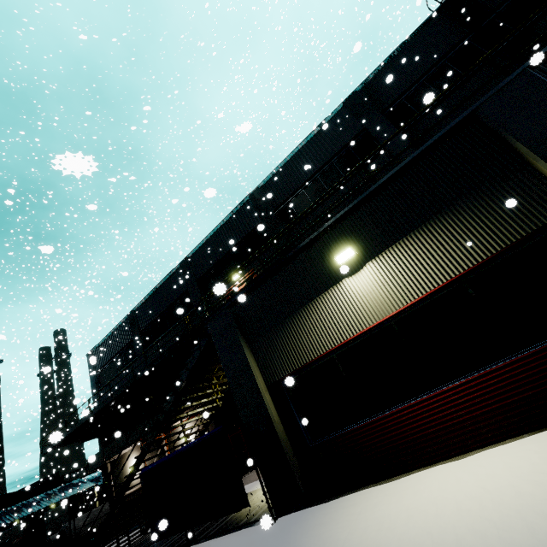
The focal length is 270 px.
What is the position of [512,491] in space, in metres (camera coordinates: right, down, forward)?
(2.60, 2.37, 2.98)

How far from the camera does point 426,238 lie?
5516mm

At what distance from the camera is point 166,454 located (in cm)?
1966

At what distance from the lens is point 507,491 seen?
119 inches

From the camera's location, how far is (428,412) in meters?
5.06

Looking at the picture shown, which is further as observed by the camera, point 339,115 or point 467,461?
point 339,115

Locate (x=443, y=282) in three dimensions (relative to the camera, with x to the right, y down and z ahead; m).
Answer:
(3.25, 0.17, 5.24)

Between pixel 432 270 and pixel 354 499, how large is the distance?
438 cm

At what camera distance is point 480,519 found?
2805mm

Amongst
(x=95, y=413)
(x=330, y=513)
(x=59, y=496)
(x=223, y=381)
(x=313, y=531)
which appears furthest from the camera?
(x=59, y=496)

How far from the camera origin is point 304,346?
21.7 ft

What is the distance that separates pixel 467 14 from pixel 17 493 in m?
80.4

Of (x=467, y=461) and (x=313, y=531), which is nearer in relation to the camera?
(x=467, y=461)

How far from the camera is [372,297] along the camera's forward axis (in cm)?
592

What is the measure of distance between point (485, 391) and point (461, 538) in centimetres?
272

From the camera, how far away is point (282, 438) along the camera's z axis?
6375mm

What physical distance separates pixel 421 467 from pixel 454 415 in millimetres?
1149

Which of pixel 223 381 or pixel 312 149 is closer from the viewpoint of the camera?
pixel 223 381

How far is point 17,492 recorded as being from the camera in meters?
46.8

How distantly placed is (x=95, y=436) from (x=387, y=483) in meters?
32.2

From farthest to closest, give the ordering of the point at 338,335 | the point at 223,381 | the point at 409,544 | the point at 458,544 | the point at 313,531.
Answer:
1. the point at 223,381
2. the point at 338,335
3. the point at 313,531
4. the point at 409,544
5. the point at 458,544

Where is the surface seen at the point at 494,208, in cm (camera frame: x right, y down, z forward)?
(402, -117, 497)

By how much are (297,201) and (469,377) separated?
1395 cm
